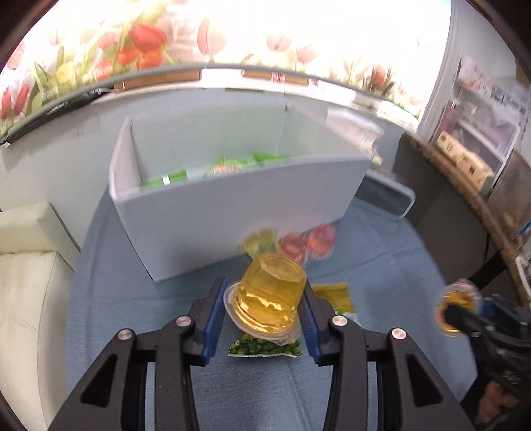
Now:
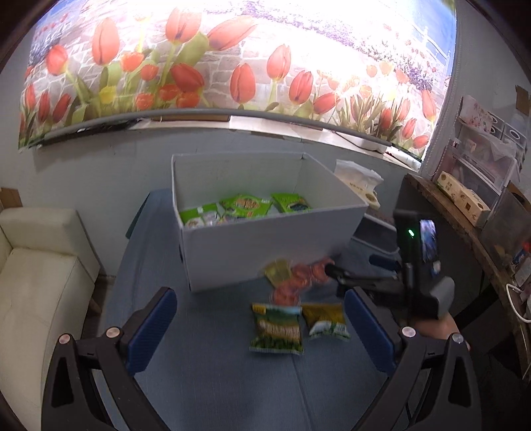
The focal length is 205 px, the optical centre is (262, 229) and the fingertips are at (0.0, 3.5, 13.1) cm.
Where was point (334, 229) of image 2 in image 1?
[331, 187]
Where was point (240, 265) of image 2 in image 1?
[209, 241]
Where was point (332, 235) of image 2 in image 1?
[329, 195]
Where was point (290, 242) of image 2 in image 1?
[275, 205]
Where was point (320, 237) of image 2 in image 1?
[314, 198]
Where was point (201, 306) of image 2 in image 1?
[164, 298]
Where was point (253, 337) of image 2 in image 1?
[232, 339]
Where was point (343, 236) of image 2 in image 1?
[343, 197]
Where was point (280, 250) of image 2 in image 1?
[263, 217]
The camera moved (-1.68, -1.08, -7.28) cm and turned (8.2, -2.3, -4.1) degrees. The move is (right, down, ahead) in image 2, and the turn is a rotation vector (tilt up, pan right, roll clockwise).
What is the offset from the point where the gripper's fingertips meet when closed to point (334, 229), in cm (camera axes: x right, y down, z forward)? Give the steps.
In image 1: (331, 187)
Lens distortion: small
Without the rotation = (331, 187) rotated by (-8.2, 2.3, 4.1) degrees = (341, 222)
Parallax in x = 341 - 334 = 7 px, too small to triangulate
Depth ≈ 30.5 cm
Right of the camera ≈ 11.2 cm
Down from the camera ≈ 0.1 cm
From the fingertips = (right, down, depth) - fingertips = (11.2, 0.1, 30.5) - (0.0, 3.5, 13.1) = (11.2, -3.4, 17.4) cm
Between the fingers? no
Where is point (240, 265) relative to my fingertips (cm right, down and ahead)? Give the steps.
In image 1: (209, 241)
Lens distortion: small
Without the rotation = (209, 241) rotated by (-8.2, 2.3, 4.1) degrees = (215, 267)
Parallax in x = 215 - 240 = -25 px
Pixels from centre = 215 - 262 = -47 px
Depth = (focal length * move right - pixels from centre * move ahead) / parallax = (205 * (-1.68) - (-47) * (-7.28)) / (-25) = (-344.4 - 342.16) / (-25) = -686.56 / (-25) = 27.5 cm
Right of the camera = (x - centre x) * depth / focal length = (240 - 262) * 27.5 / 205 = -3.0 cm
Down from the camera = (y - centre y) * depth / focal length = (265 - 229) * 27.5 / 205 = 4.8 cm
From the fingertips = (right, down, depth) - fingertips = (-3.0, 4.8, 27.5) - (0.0, 3.5, 13.1) = (-3.0, 1.3, 14.4) cm
Between the fingers? no
